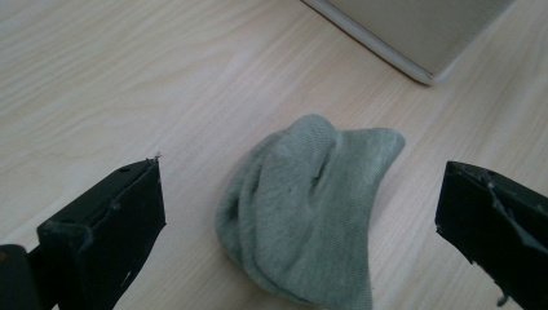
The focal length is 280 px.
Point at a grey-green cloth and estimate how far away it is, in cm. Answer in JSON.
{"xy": [291, 221], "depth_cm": 11.0}
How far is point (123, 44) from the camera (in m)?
0.183
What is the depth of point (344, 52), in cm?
20.5
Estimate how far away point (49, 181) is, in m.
0.144
